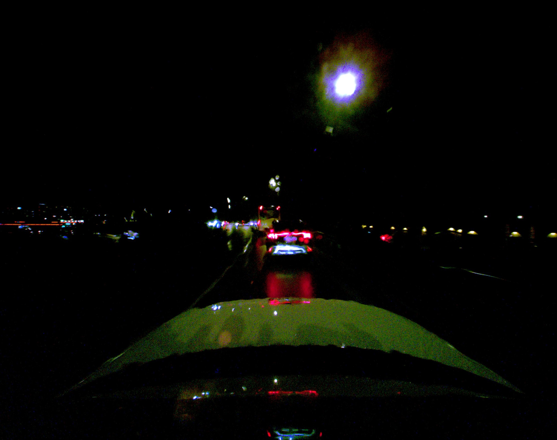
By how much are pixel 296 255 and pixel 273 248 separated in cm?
81

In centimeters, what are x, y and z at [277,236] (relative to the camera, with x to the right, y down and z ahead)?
(-16, 58, 700)

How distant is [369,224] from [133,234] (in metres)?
14.1

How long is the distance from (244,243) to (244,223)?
44.5 metres

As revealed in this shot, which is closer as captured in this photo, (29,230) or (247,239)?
(29,230)

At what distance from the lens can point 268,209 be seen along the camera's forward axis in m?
22.2

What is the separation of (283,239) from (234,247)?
5819 mm

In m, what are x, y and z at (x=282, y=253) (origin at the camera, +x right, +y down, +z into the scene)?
(-0.01, 1.14, 6.96)

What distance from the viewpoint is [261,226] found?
22016 mm

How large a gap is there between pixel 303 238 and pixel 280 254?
37.1 inches

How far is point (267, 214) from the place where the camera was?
2211 cm

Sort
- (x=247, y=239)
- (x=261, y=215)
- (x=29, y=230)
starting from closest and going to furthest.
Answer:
1. (x=29, y=230)
2. (x=247, y=239)
3. (x=261, y=215)

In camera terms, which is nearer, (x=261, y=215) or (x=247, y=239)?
(x=247, y=239)

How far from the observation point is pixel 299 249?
6.99 metres

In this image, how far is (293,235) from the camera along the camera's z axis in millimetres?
7056

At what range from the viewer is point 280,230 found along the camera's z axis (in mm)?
7042

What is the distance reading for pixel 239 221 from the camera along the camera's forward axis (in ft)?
190

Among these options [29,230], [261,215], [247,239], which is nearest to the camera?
[29,230]

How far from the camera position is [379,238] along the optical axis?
944cm

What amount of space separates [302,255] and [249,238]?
11.5 metres

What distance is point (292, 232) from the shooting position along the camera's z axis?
707cm

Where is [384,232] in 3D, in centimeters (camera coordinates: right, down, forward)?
(447, 62, 911)
